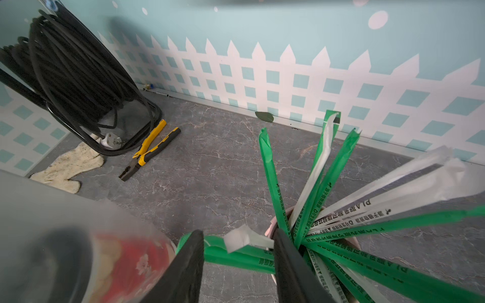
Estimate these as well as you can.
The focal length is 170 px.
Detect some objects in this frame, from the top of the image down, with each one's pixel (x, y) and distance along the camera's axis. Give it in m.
- black cable reel: [70, 74]; 0.330 m
- green leaf: [265, 116]; 0.453 m
- white plastic strip: [328, 130]; 0.150 m
- green plastic strip: [266, 150]; 0.164 m
- white plastic strip: [439, 155]; 0.114 m
- yellow black pliers: [142, 156]; 0.417 m
- green plastic strip: [317, 197]; 0.179 m
- white plastic strip: [237, 238]; 0.102 m
- green plastic strip: [210, 241]; 0.127 m
- green plastic strip: [213, 254]; 0.128 m
- white plastic strip: [332, 286]; 0.155 m
- green plastic strip: [419, 287]; 0.117 m
- white plastic strip: [372, 291]; 0.141 m
- green plastic strip: [359, 293]; 0.147 m

